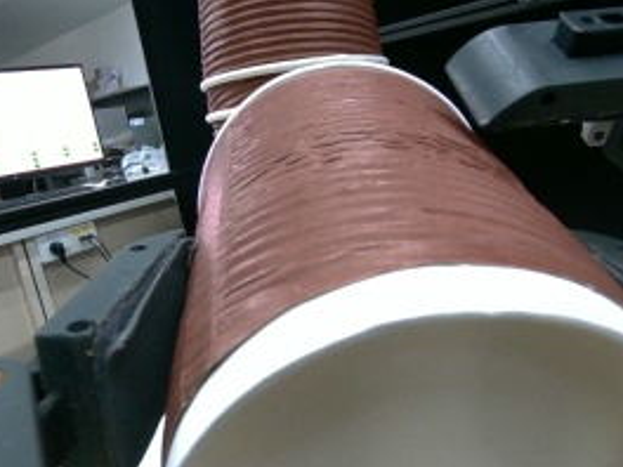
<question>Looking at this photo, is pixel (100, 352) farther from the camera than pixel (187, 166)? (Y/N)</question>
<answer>N</answer>
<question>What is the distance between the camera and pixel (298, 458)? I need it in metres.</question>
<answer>0.06 m</answer>
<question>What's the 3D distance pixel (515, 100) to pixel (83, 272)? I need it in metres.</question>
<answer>1.64 m</answer>
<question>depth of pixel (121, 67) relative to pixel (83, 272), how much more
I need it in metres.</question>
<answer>3.68 m</answer>
